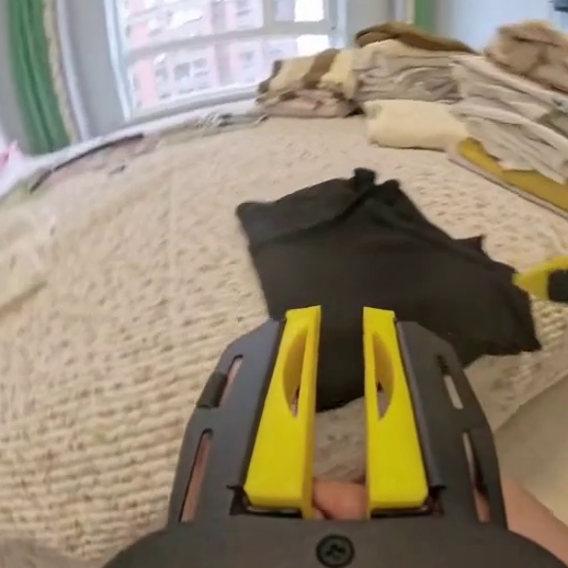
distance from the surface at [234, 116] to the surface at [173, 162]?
463 mm
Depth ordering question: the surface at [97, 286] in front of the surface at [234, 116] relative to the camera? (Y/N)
Y
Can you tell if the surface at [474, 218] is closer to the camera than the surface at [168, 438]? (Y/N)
N
